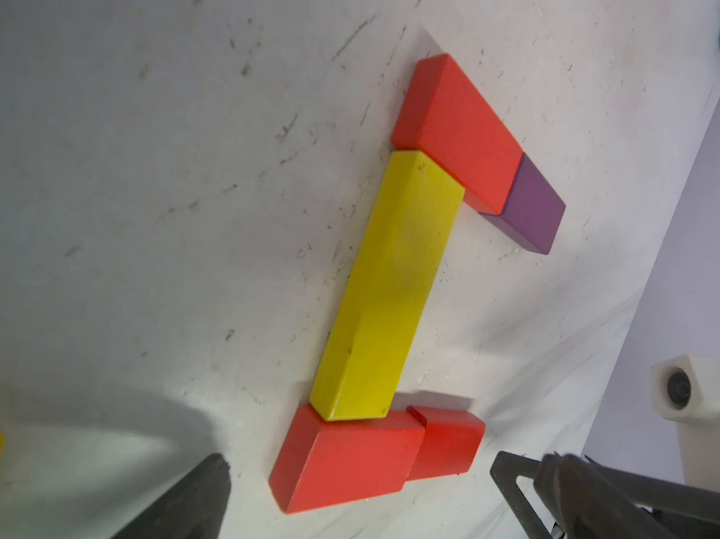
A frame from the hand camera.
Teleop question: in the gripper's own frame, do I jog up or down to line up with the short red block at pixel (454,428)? down
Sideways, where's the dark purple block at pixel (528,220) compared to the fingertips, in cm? 6.5 right
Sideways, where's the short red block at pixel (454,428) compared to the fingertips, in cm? 3.0 right
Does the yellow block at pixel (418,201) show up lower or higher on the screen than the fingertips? Higher.
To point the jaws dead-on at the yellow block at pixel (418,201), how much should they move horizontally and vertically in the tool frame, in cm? 0.8 right and 6.2 up
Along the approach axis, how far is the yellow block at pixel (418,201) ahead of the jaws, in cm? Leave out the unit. 4.9
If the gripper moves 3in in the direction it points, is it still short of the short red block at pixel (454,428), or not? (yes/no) No.
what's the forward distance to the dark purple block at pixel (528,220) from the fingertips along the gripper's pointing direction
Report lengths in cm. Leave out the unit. 9.6
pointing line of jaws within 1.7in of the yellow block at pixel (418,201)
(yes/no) No.
